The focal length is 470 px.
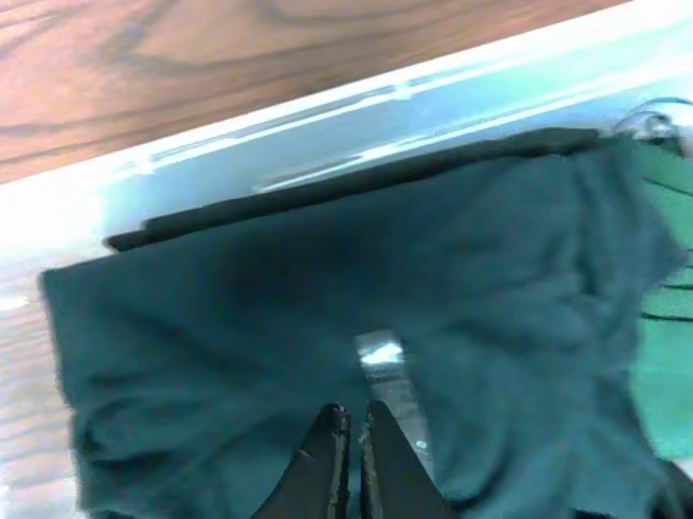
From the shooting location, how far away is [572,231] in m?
0.177

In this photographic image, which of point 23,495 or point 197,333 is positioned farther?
point 23,495

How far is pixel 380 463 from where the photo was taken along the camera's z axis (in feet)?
0.220

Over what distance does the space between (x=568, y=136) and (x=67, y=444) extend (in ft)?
1.005

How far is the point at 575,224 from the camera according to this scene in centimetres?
17.7

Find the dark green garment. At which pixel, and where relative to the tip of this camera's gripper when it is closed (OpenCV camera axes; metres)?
(253, 317), offset (-0.033, -0.012, 0.080)

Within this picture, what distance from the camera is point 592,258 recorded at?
0.578 feet

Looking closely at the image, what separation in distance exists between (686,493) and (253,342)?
21.5 cm

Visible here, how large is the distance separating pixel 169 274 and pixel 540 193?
0.143 meters

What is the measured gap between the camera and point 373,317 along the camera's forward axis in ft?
0.577

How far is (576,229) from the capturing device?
0.177 m

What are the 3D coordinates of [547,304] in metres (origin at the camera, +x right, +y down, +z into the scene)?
(0.074, 0.017, 0.172)

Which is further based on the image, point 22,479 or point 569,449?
point 22,479

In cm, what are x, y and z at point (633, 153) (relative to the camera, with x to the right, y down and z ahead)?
(11.2, -4.1, 18.2)

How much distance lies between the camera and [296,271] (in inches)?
6.93

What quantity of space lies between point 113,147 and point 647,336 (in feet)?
0.965

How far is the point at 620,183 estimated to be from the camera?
179 mm

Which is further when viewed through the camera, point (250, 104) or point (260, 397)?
point (250, 104)
